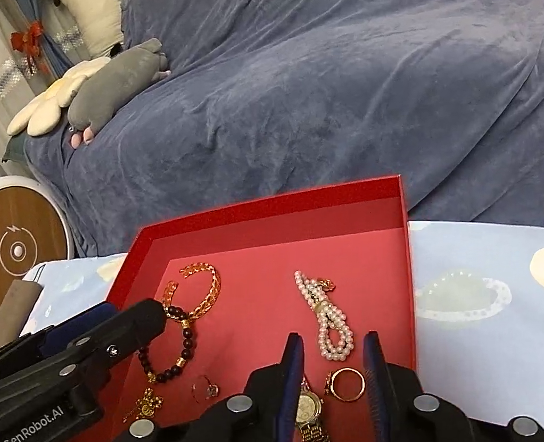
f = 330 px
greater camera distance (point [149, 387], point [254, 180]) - point [254, 180]
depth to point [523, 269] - 167 mm
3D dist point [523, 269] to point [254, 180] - 634 mm
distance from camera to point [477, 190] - 545 mm
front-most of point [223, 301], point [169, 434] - point [169, 434]
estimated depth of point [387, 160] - 601 mm
